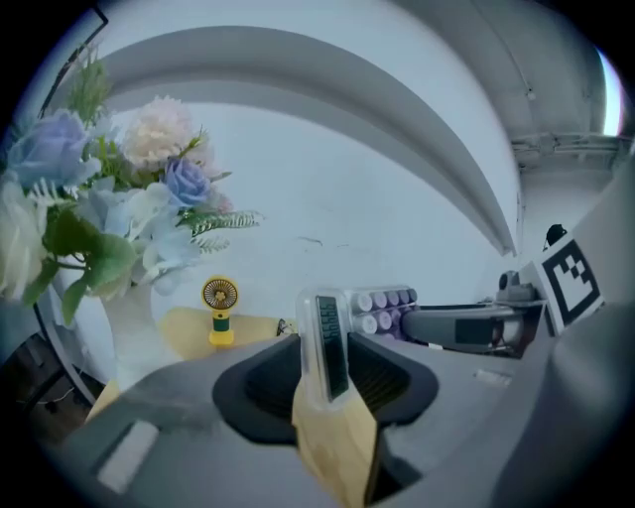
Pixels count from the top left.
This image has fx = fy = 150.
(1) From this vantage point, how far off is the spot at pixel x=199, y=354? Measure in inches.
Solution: Maybe 8.3 in.
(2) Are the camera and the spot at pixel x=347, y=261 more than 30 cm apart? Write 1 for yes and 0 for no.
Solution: 1
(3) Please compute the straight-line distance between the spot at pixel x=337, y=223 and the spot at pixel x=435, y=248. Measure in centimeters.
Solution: Estimated: 49.7 cm.
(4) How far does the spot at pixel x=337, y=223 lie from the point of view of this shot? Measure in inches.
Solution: Looks like 16.7 in.
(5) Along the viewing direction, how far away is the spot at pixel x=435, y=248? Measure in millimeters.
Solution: It's roughly 580 mm from the lens.
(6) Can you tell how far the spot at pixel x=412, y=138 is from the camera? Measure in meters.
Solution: Close to 0.439 m.
